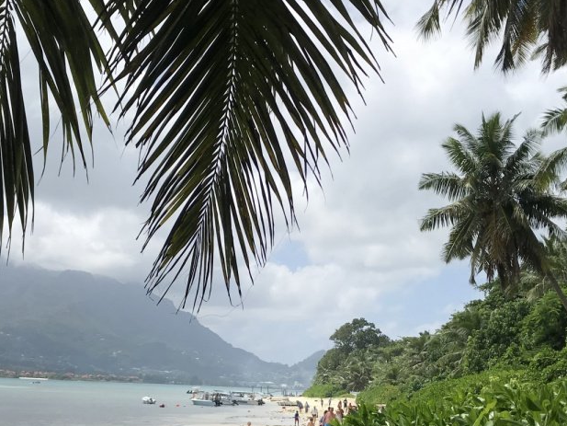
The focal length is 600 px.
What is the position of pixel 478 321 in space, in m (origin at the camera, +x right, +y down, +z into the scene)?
(10.42, 5.90, 32.39)

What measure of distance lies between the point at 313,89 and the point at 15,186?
0.80 meters

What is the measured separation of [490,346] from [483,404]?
24260 millimetres

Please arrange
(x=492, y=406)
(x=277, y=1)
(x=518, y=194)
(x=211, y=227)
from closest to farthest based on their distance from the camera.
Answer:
(x=277, y=1) < (x=211, y=227) < (x=492, y=406) < (x=518, y=194)

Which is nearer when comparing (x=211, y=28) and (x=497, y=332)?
(x=211, y=28)

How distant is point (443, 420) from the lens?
2.67 m

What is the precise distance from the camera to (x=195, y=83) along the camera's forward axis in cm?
136

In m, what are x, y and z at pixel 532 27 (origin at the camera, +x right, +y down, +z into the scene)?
(5.66, -4.19, 14.41)

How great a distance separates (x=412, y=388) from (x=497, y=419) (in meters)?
31.8

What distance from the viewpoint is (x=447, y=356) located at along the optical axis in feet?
108

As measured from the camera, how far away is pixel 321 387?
73.9m

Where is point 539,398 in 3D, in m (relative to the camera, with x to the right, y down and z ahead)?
(0.86, 0.63, 2.03)

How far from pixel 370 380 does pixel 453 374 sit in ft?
99.4

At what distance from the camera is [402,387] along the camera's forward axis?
34804mm

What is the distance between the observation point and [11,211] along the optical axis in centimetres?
153

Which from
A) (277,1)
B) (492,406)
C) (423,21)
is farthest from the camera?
(423,21)

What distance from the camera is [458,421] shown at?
250 centimetres

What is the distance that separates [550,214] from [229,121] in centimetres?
2431

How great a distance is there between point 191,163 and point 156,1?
15.1 inches

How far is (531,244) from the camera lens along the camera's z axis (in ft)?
73.5

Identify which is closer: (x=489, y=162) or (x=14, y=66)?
(x=14, y=66)

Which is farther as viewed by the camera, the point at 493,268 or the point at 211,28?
the point at 493,268

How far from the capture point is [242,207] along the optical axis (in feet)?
4.91
